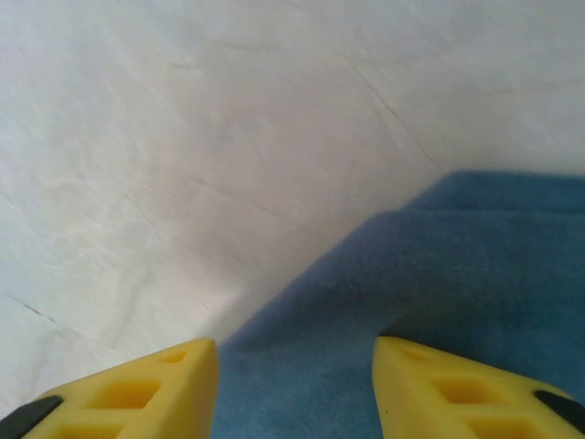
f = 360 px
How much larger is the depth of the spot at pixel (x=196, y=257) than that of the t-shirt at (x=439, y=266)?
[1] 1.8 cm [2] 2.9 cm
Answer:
2
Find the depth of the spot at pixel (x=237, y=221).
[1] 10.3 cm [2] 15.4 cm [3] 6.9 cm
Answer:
1
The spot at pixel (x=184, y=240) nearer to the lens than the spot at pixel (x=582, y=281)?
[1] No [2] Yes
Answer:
1
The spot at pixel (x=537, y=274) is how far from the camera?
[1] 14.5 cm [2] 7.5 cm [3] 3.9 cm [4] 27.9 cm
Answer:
2
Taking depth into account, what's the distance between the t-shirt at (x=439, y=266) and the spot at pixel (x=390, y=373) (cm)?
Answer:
2.6 cm
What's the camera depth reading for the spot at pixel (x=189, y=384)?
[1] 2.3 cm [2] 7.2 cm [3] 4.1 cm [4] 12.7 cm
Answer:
2
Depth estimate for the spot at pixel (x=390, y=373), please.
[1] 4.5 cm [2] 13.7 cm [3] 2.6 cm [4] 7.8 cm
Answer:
4
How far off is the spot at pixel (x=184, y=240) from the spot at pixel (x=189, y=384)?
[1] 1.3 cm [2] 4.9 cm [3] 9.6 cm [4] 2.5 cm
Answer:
2
